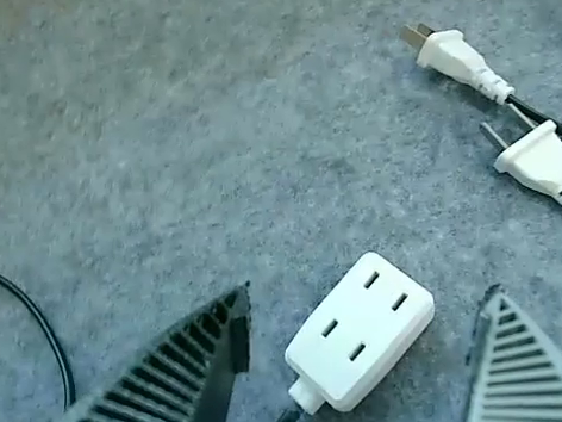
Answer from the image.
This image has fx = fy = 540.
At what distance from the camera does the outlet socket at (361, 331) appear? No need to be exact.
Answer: 18 cm
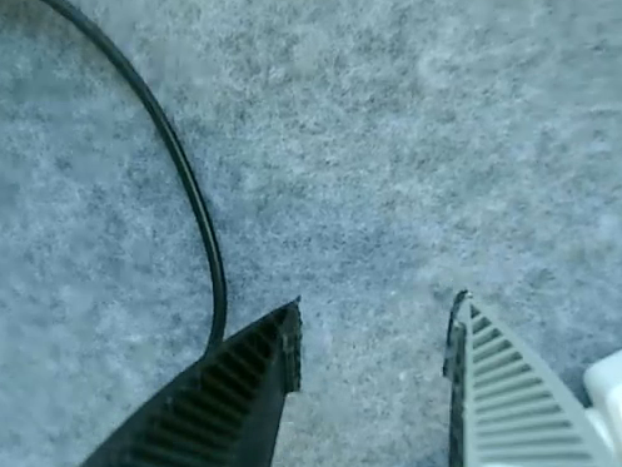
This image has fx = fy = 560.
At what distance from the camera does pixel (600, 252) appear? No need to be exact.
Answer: 13 cm
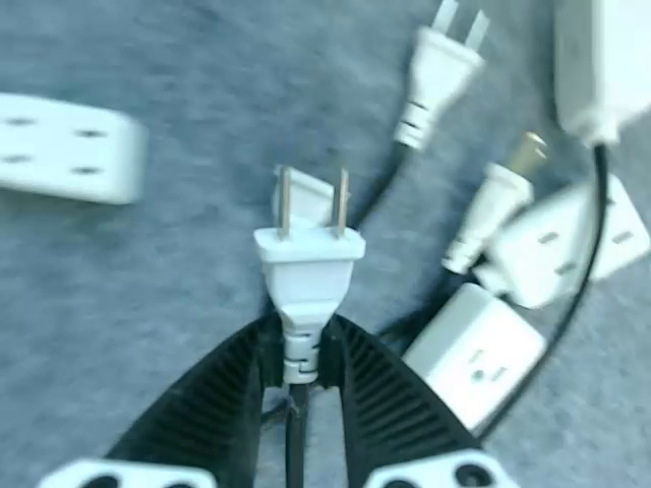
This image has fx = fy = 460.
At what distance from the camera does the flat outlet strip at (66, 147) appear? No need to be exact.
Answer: 14 cm
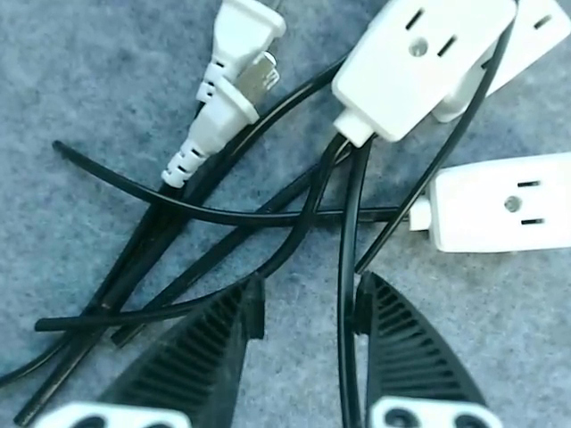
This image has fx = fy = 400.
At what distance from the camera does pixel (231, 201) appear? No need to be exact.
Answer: 14 cm
